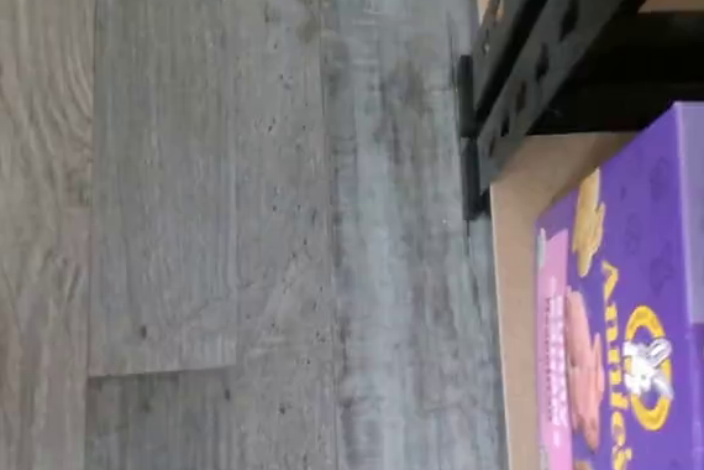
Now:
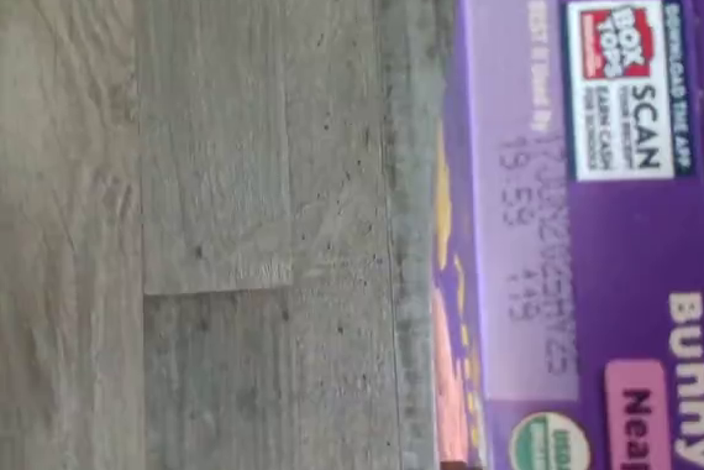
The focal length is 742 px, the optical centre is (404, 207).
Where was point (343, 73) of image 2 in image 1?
[293, 156]
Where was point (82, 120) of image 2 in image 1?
[36, 201]
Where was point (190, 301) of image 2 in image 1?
[134, 381]
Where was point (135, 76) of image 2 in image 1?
[90, 159]
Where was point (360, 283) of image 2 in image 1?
[303, 362]
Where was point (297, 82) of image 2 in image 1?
[247, 165]
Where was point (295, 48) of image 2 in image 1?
[247, 133]
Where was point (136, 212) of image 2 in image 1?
[84, 291]
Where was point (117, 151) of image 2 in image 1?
[69, 231]
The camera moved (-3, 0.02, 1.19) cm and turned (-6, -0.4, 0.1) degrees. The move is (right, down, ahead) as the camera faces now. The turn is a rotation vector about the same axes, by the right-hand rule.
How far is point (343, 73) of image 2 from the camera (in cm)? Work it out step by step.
Same point in image 1: (293, 156)
Lens distortion: small
With the camera's turn undone = (293, 156) rotated by (6, 0.4, -0.1) degrees = (297, 77)
Shift in x = 297 - 343 = -46 px
Pixels from centre = 297 - 404 = -107 px
Depth = (focal length * move right - pixels from centre * move ahead) / shift = (742 * (-3) - (-107) * 1.19) / (-46) = (-2226 - (-127.33)) / (-46) = -2098.67 / (-46) = 45.6 cm
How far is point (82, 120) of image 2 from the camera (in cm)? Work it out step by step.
Same point in image 1: (36, 201)
Lens distortion: small
With the camera's turn undone = (36, 201) rotated by (6, 0.4, -0.1) degrees = (40, 124)
Shift in x = 40 - 82 = -42 px
Pixels from centre = 40 - 404 = -364 px
Depth = (focal length * move right - pixels from centre * move ahead) / shift = (742 * (-3) - (-364) * 1.19) / (-42) = (-2226 - (-433.16)) / (-42) = -1792.84 / (-42) = 42.7 cm
